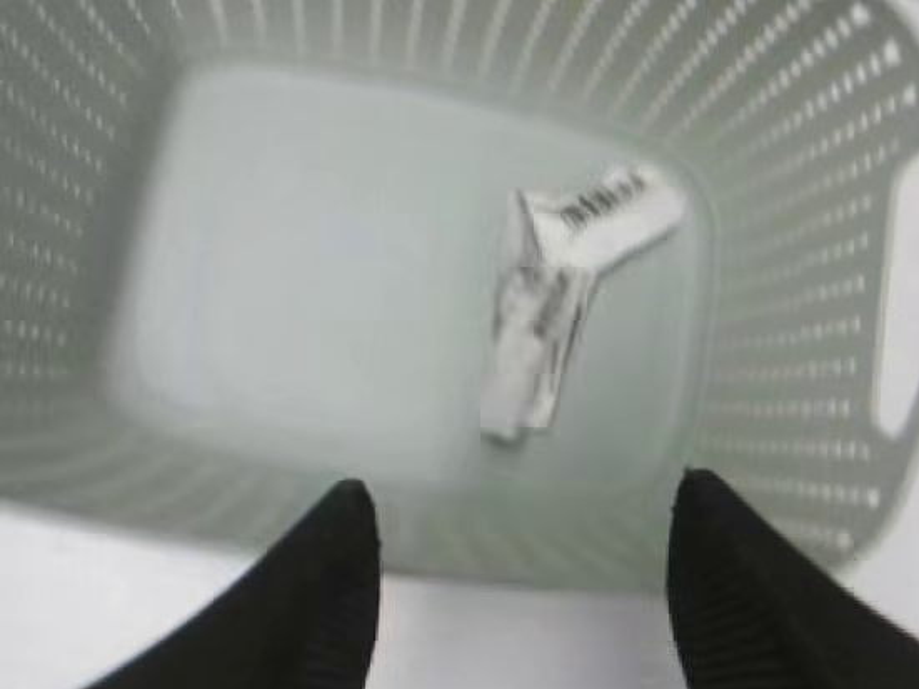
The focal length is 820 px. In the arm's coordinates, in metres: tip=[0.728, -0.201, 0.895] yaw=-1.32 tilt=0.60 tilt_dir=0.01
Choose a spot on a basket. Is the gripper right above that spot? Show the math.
Basket: pixel (803, 251)
Spot straight below the gripper: (458, 520)
Offset right in the picture ~ 0.086 m
Offset up in the picture ~ 0.069 m
Picture right, in the arm's axes = (cos(yaw), sin(yaw)) = (cos(-1.32), sin(-1.32)) = (0.248, -0.969)
Picture up, in the arm's axes = (-sin(yaw), cos(yaw)) = (0.969, 0.248)
Move = offset right * picture right + offset up * picture up = 0.086 * (0.248, -0.969) + 0.069 * (0.969, 0.248) = (0.088, -0.066) m
New position = tip + move = (0.728, -0.201) + (0.088, -0.066) = (0.816, -0.267) m
Distance to move = sqrt(0.088**2 + (-0.066)**2) = 0.110 m
Lined up (within 0.02 m)? 0.110 >= 0.02, so no
